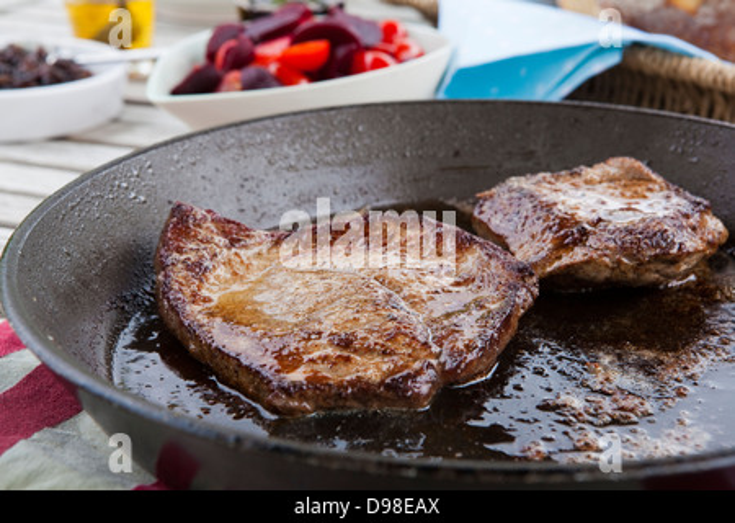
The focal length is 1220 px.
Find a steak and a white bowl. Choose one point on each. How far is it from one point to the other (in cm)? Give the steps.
Steak: pixel (338, 308), depth ≈ 52.1 cm
White bowl: pixel (298, 97), depth ≈ 71.7 cm
Offset in the image plane ≈ 12.0 cm
Depth offset = 71.7 - 52.1 = 19.6 cm
Total distance = √(offset in the image plane² + depth offset²) = √(12.0² + 19.6²) = 23.0 cm
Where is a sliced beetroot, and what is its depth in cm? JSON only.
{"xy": [327, 33], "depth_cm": 77.0}
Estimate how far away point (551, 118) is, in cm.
66.4
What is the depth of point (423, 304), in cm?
52.9
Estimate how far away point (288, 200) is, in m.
0.641
